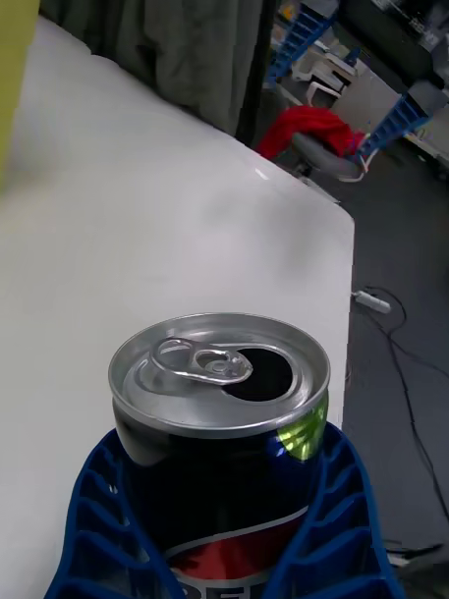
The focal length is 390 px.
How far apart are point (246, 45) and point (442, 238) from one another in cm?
345.9

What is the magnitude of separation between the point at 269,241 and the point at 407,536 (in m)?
1.321

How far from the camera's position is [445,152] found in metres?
5.101

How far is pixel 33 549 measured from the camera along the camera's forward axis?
224 mm

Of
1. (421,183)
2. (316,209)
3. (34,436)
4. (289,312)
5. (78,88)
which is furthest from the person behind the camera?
(421,183)

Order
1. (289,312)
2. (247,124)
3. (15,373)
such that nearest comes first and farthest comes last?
1. (15,373)
2. (289,312)
3. (247,124)

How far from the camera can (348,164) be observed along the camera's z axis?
2.299 meters

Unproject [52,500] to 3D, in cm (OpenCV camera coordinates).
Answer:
(-10.9, 12.8, 24.4)

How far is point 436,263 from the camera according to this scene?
3043 millimetres

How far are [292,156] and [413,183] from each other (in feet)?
7.280

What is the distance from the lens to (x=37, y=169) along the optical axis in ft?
1.454

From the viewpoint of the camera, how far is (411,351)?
2.082m

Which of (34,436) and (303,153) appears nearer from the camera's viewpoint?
(34,436)

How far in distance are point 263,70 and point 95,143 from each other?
406mm

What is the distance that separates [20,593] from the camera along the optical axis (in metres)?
0.210

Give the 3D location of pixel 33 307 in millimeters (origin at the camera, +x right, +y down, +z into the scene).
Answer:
(-161, 7, 326)

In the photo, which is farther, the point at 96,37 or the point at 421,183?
the point at 421,183

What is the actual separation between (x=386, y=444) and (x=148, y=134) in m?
1.505

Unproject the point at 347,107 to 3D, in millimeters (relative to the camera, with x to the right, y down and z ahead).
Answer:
(756, -1183, 2351)

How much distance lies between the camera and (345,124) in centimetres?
225.8

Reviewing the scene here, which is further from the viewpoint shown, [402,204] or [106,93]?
[402,204]

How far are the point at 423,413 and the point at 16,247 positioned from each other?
1.909m

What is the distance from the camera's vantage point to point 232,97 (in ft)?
2.375
